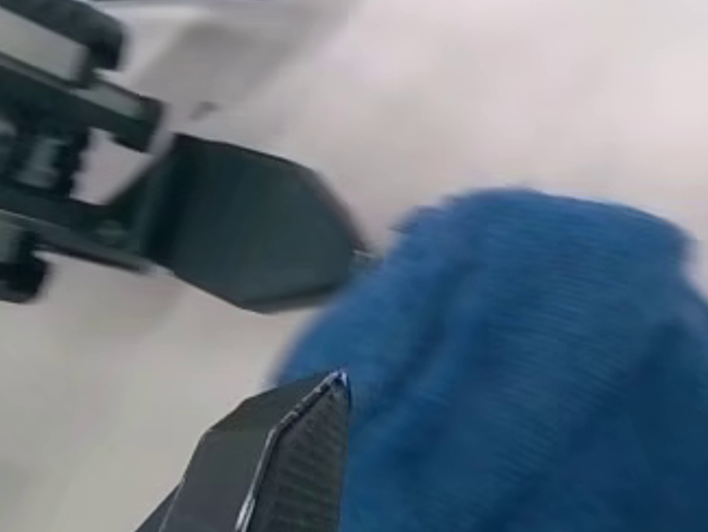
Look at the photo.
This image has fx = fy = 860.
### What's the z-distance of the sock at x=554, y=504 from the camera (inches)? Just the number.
5.5

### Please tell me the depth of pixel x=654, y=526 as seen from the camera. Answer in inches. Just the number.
5.4

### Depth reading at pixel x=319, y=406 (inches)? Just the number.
3.6

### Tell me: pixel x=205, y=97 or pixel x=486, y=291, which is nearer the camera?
pixel x=486, y=291

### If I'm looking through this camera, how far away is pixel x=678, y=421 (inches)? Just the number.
5.5

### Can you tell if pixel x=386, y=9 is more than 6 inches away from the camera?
yes

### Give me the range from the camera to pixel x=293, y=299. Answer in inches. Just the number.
6.7

